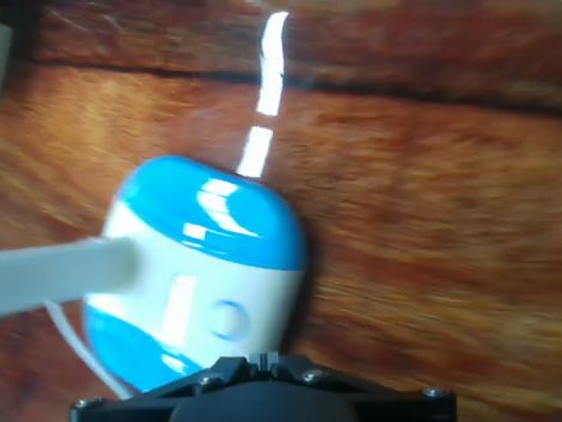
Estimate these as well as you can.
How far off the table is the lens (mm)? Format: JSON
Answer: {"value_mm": 333}
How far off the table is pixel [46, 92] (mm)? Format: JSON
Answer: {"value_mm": 0}
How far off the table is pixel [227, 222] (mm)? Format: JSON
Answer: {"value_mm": 29}
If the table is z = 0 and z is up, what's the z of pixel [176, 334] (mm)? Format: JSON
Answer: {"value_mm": 35}
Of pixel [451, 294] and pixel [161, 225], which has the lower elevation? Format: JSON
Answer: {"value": "pixel [451, 294]"}
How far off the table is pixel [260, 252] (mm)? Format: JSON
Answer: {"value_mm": 29}
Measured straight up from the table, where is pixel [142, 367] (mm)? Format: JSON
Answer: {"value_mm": 29}
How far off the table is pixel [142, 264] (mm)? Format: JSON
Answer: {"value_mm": 36}
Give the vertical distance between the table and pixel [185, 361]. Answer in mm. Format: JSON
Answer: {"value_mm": 33}
